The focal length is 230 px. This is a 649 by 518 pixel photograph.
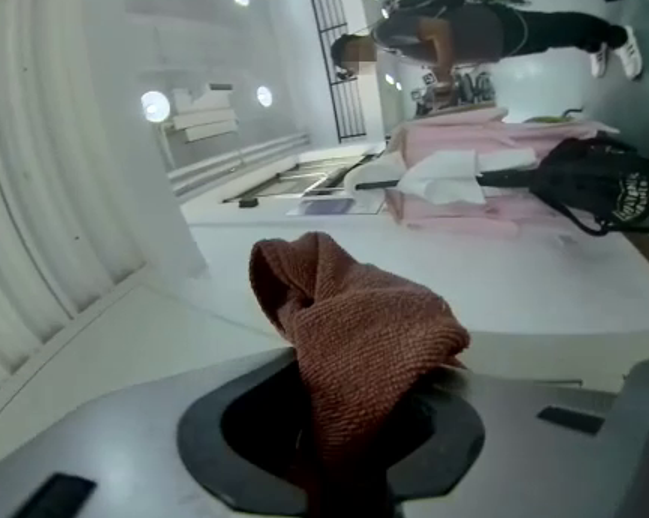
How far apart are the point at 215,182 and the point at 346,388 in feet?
13.588

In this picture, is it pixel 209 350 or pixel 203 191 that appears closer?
pixel 209 350

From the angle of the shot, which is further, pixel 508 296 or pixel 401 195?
pixel 401 195

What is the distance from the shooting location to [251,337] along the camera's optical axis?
716mm

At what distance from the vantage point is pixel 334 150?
4.632 metres

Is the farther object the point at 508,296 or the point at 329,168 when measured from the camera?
the point at 329,168

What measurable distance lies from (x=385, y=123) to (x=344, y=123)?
38.14 inches

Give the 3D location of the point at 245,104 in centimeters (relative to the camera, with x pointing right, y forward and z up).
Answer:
(-163.5, 393.0, 318.6)

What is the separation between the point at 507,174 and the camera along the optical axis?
0.607 meters

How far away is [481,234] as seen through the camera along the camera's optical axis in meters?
0.835

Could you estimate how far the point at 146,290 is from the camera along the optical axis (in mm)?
953

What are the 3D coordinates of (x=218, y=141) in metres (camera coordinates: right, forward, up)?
(-2.001, 3.703, 2.189)

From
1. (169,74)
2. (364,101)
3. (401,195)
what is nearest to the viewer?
(401,195)

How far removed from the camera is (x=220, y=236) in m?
1.536

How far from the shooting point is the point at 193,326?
78.6cm

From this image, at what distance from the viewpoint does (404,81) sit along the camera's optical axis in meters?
4.290

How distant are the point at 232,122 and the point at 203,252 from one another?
12.327 ft

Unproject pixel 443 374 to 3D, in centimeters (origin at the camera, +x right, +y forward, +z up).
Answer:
(4.5, 7.6, -4.4)

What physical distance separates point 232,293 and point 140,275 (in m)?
0.590

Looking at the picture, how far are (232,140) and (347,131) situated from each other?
2.728 metres

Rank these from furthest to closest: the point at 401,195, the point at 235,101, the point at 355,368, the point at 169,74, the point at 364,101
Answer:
1. the point at 364,101
2. the point at 235,101
3. the point at 169,74
4. the point at 401,195
5. the point at 355,368

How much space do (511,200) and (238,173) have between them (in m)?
4.225

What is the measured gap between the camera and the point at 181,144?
315.3cm
